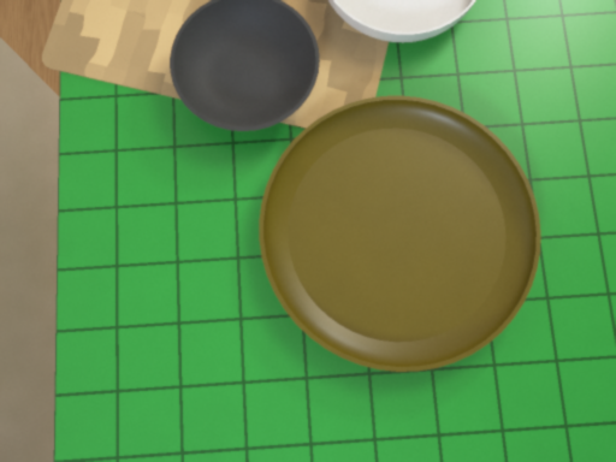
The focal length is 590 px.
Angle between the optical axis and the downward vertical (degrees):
11
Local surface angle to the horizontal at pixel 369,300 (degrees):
0
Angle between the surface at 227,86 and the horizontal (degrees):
0
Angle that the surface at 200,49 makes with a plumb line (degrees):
51
